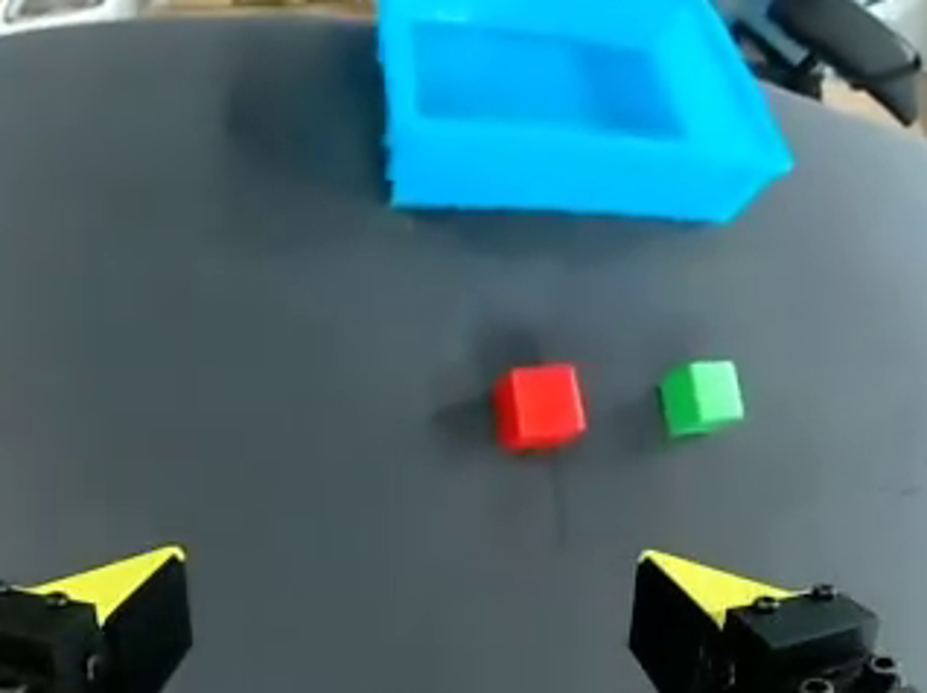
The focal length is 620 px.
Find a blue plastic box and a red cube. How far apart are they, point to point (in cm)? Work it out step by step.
Blue plastic box: pixel (555, 80), depth ≈ 37.8 cm
Red cube: pixel (537, 400), depth ≈ 26.4 cm
Difference in the image plane ≈ 20.3 cm
Depth difference = 37.8 - 26.4 = 11.4 cm
Straight-line distance = √(difference in the image plane² + depth difference²) = √(20.3² + 11.4²) = 23.3 cm
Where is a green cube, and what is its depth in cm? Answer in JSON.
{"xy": [698, 391], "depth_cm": 27.9}
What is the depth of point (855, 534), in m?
0.293
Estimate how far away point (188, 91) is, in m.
0.333
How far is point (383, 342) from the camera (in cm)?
29.2
